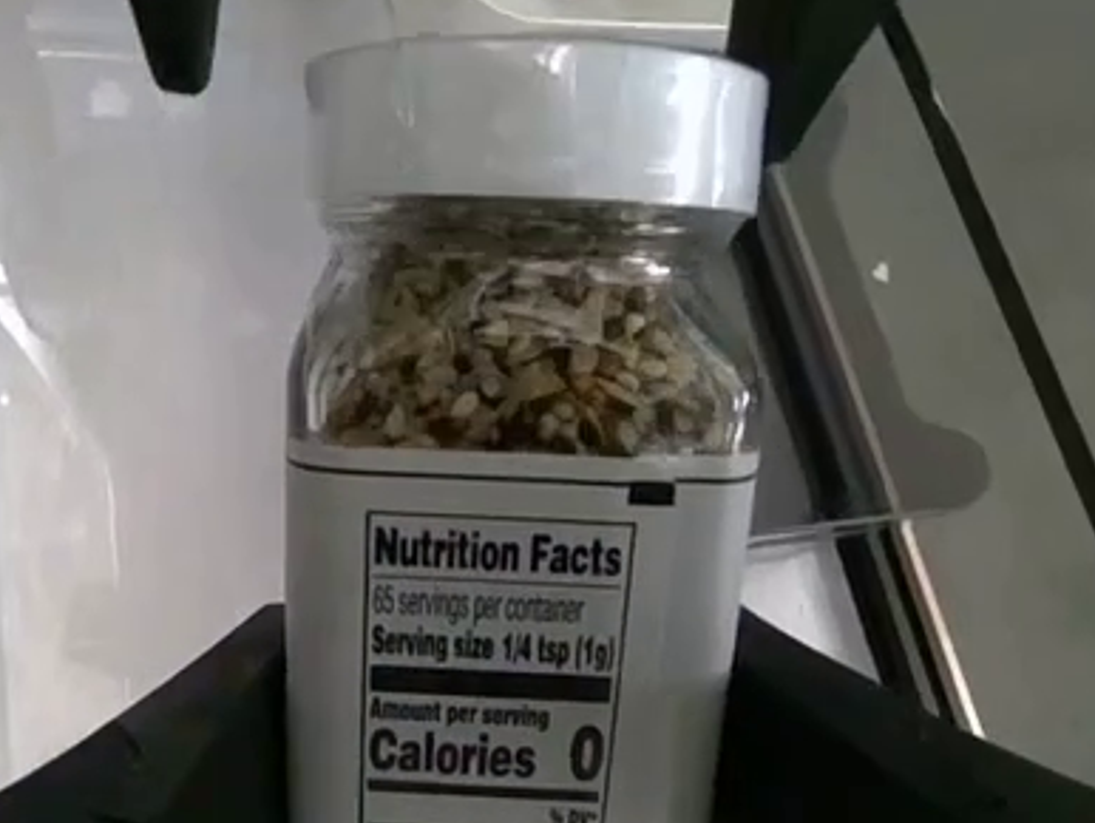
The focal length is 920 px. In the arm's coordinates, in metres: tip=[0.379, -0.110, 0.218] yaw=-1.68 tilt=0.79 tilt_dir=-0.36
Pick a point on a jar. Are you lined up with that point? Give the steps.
Jar: pixel (523, 509)
Spot straight below the gripper: (503, 639)
Gap right in the picture: about -0.009 m (measured in the arm's xy plane; from this camera angle, the point appears right of the landing spot)
Gap up in the picture: about 0.003 m
Picture right, in the arm's axes = (cos(yaw), sin(yaw)) = (cos(-1.68), sin(-1.68)) = (-0.109, -0.994)
Picture up, in the arm's axes = (-sin(yaw), cos(yaw)) = (0.994, -0.109)
Move = gap right * picture right + gap up * picture up = -0.009 * (-0.109, -0.994) + 0.003 * (0.994, -0.109) = (0.004, 0.009) m
New position = tip + move = (0.379, -0.110) + (0.004, 0.009) = (0.383, -0.101) m
Length of the move = sqrt(0.004^2 + 0.009^2) = 0.010 m
Lined up (within 0.02 m)? 0.010 < 0.02, so yes
